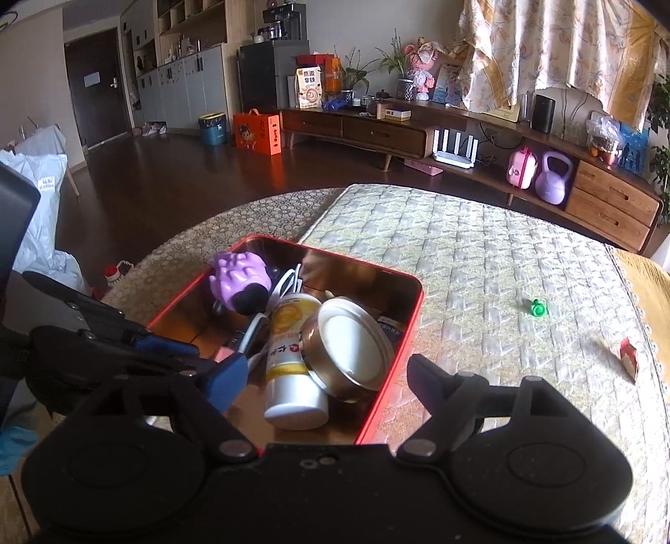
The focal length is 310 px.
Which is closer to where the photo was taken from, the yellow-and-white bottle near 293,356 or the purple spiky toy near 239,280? yellow-and-white bottle
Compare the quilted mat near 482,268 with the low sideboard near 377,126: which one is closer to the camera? quilted mat
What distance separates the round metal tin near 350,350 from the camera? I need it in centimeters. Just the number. 20.8
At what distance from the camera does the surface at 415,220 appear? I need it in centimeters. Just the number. 44.0
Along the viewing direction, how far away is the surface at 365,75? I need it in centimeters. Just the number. 181.2
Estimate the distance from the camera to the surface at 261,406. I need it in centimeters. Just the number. 23.1
